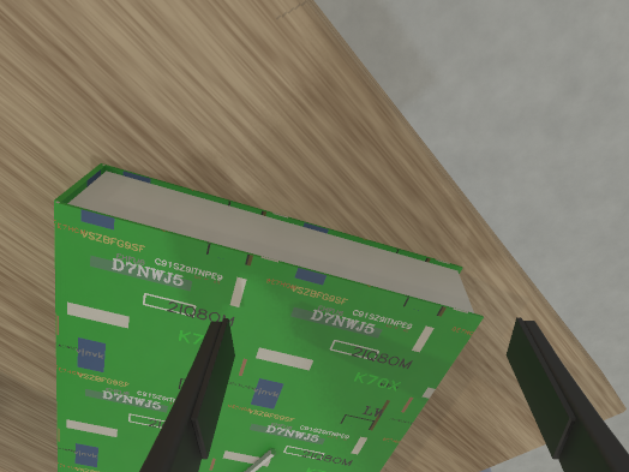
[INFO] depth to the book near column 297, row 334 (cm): 15.7
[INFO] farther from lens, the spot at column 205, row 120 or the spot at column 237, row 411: spot at column 237, row 411
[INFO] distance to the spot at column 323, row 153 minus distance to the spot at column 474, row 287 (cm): -2.8
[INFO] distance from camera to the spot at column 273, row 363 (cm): 16.6
